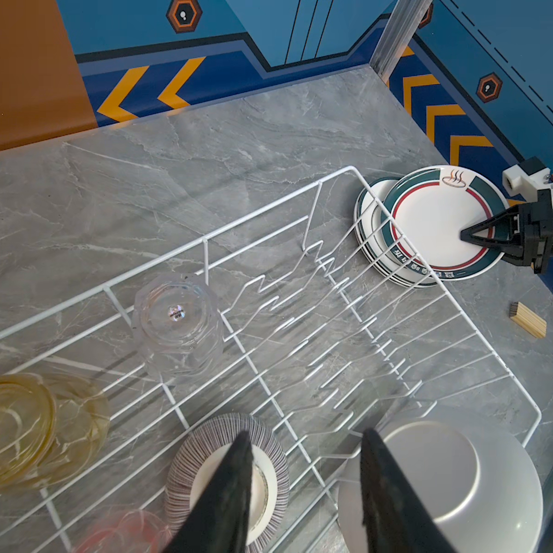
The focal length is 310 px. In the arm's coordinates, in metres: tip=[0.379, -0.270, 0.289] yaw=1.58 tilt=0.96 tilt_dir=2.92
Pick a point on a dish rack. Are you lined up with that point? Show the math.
Dish rack: pixel (344, 348)
Where the gripper would land if lowered vertically: (225, 440)
Gap right in the image ≈ 0.141 m
Gap up in the image ≈ 0.099 m
Image right, in the arm's axes = (cos(yaw), sin(yaw)) = (cos(1.58), sin(1.58)) = (-0.009, 1.000)
Image up, in the arm's axes = (-sin(yaw), cos(yaw)) = (-1.000, -0.009)
Move = gap right * image right + gap up * image up = 0.141 * (-0.009, 1.000) + 0.099 * (-1.000, -0.009) = (-0.100, 0.140) m
Target = tip + move = (0.379, -0.270) + (-0.100, 0.140) = (0.279, -0.130) m
Distance to move = sqrt((-0.100)^2 + 0.140^2) = 0.172 m
Lined up (within 0.02 m)? 0.172 >= 0.02, so no
